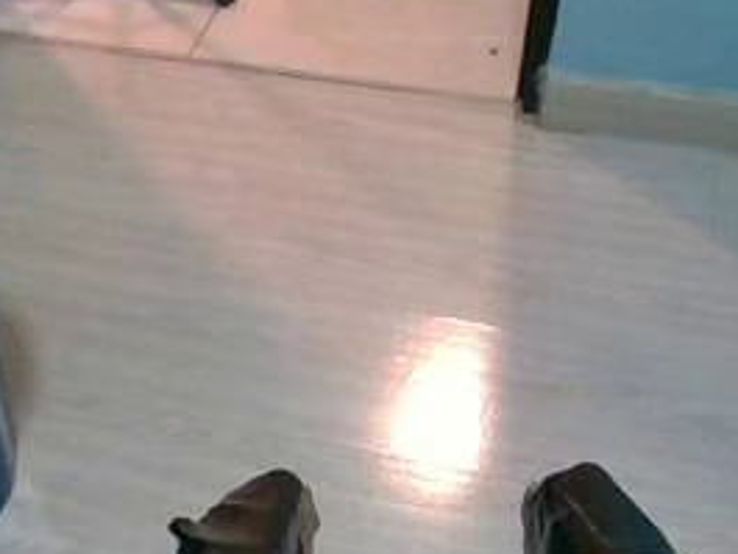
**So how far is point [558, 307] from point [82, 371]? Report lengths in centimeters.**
44.3 centimeters

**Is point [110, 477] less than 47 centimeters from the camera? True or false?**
false

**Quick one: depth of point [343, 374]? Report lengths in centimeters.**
101.8 centimeters

